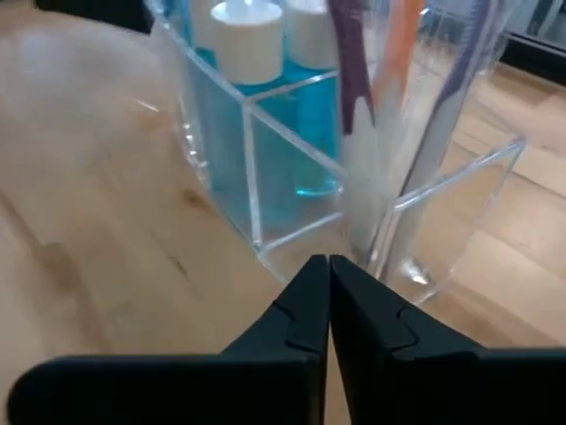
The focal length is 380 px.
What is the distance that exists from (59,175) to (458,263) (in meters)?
0.210

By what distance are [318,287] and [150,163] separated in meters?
0.165

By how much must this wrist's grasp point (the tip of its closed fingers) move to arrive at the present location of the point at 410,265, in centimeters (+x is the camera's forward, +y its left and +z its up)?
(6.1, -4.2, -0.6)

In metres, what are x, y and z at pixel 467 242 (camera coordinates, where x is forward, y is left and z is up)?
(0.178, -0.087, -0.014)

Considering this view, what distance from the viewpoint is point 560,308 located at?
0.509 ft

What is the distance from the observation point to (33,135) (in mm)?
238

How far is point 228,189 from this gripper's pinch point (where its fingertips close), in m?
0.094

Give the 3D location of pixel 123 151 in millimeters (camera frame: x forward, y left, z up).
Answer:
(227, 93, 35)

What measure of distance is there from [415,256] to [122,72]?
9.95 inches

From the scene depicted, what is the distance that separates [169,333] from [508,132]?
9.01 inches

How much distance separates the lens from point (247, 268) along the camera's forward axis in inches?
6.66

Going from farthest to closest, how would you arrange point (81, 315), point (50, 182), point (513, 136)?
point (513, 136) > point (50, 182) > point (81, 315)

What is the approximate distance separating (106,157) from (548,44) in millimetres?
325

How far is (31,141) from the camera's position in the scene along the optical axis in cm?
23.4

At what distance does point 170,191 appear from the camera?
0.203 meters

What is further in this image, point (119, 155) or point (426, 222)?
point (119, 155)

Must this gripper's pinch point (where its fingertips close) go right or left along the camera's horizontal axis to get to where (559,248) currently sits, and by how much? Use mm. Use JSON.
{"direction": "right", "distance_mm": 117}

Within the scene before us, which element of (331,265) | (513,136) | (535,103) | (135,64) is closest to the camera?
(331,265)

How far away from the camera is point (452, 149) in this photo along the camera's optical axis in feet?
0.743

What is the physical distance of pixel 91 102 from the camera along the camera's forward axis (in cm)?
26.4

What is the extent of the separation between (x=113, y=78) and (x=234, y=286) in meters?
0.209

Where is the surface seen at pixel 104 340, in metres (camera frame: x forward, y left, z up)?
(0.147, 0.067, -0.048)

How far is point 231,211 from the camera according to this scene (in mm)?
190

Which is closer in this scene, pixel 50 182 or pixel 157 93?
pixel 50 182

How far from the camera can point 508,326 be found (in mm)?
150

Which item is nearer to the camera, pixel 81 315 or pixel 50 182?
pixel 81 315

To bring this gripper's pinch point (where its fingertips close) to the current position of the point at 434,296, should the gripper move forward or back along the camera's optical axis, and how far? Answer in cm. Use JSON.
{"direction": "forward", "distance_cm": 5.0}
